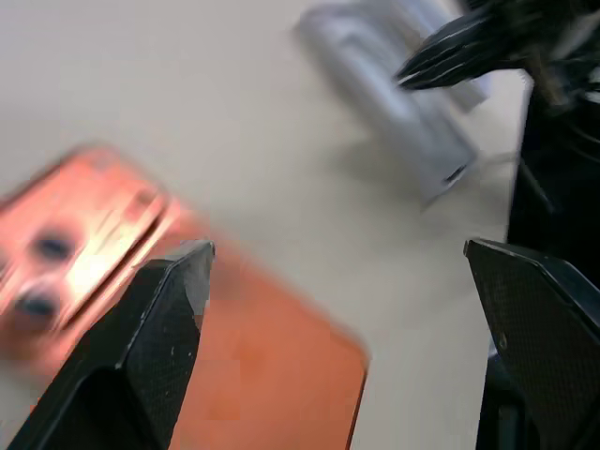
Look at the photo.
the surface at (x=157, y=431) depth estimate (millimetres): 62
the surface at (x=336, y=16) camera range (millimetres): 269
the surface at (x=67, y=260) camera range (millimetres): 121
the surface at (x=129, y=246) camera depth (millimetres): 131
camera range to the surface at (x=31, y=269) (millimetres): 115
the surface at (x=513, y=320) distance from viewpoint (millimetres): 78
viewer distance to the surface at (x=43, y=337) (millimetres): 113
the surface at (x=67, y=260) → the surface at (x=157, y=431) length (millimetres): 82
